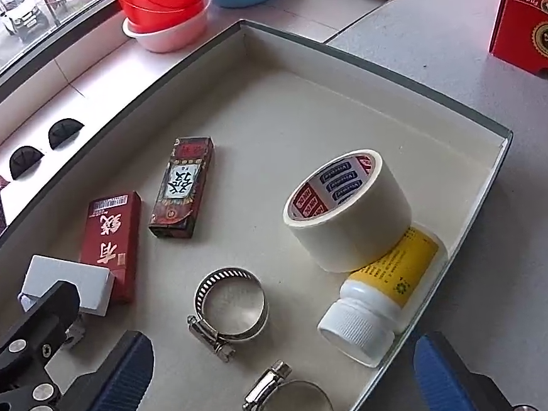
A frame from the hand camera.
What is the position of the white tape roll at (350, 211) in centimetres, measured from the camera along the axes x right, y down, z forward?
(2.6, -0.8, 14.9)
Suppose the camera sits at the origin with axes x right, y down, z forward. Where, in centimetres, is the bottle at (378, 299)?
(3.8, 2.7, 15.1)
